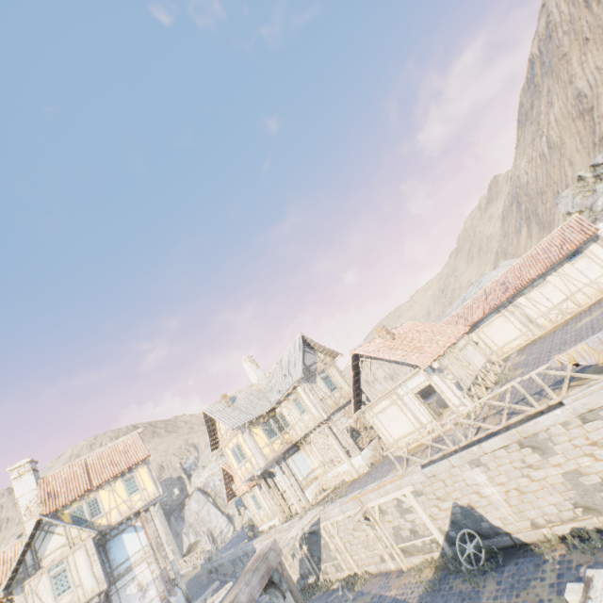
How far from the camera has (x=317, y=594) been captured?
17.1 m

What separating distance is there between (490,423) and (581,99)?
198ft

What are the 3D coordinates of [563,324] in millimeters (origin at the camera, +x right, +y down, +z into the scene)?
(15543, 1367, 17859)

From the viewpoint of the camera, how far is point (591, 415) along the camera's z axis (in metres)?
8.65

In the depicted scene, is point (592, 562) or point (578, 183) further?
point (578, 183)

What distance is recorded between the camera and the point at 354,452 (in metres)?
19.7

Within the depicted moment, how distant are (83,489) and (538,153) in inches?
3225

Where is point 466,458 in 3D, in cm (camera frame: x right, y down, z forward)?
(609, 578, 1110)

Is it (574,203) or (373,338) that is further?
(574,203)

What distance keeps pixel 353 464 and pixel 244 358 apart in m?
12.5

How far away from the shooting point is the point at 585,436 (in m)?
8.81

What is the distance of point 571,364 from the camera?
8742 millimetres

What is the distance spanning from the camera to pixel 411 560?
13.5 meters

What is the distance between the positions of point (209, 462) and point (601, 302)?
6339 centimetres

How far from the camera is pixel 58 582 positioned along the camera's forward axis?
734 inches

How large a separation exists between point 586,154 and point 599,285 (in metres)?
41.2

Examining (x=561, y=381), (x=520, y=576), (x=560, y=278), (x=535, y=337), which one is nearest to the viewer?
(x=520, y=576)

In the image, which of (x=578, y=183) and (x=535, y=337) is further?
(x=578, y=183)

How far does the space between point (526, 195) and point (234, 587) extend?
76.9 meters

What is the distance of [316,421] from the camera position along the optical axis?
2077 centimetres

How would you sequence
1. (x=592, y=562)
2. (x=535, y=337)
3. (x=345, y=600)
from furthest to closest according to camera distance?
(x=535, y=337)
(x=345, y=600)
(x=592, y=562)

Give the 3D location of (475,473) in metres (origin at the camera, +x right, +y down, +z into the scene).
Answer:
(6.40, 6.33, 11.10)

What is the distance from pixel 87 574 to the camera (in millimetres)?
19188
